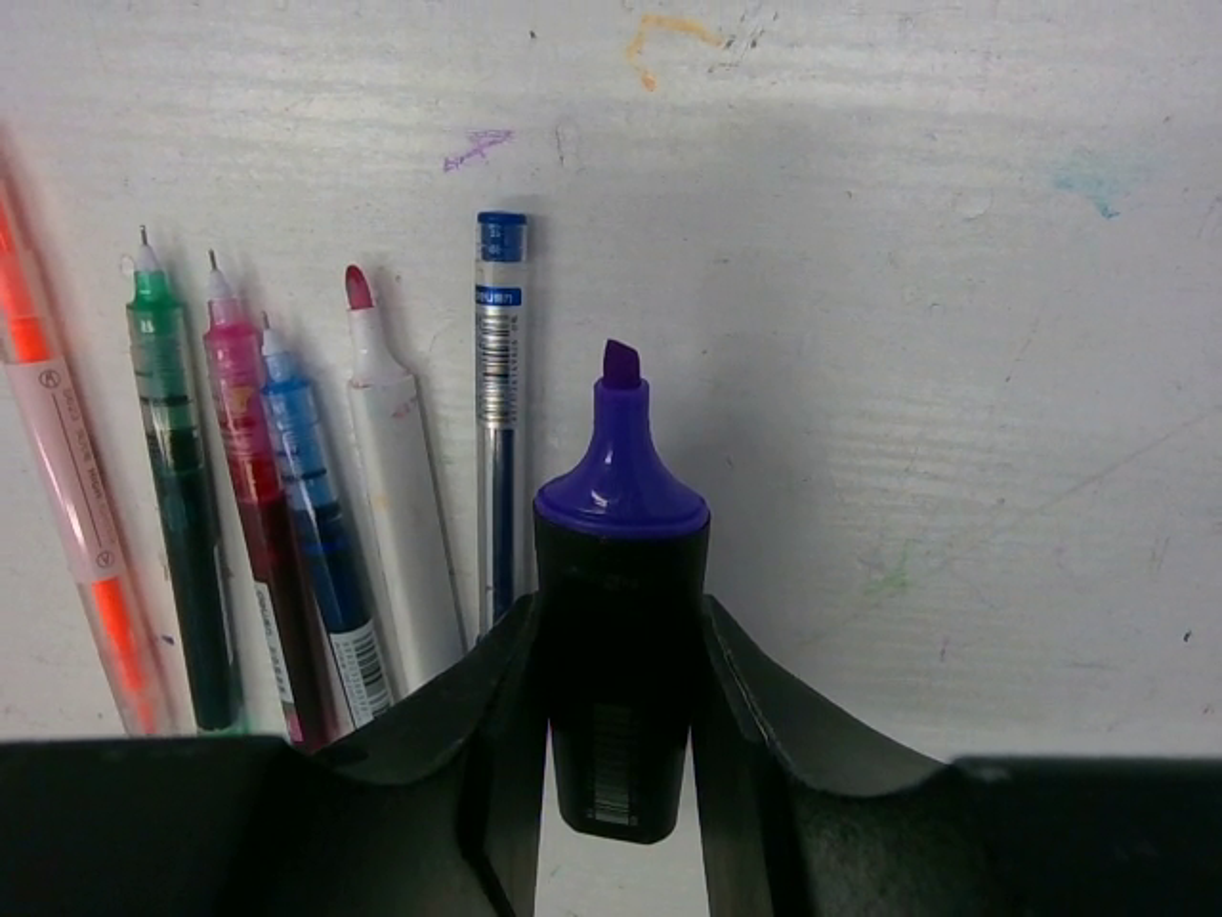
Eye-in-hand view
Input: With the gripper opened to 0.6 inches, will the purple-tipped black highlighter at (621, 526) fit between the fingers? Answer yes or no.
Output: no
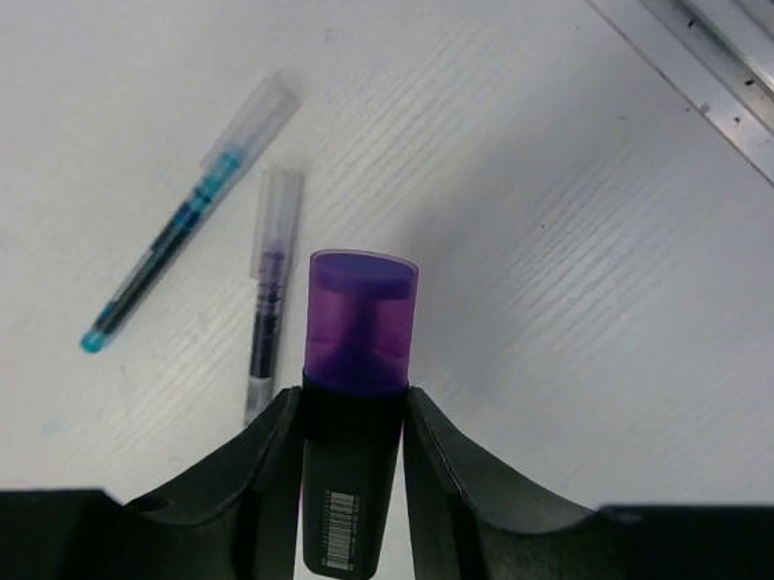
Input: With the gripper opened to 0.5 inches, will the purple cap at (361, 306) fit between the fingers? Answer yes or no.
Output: no
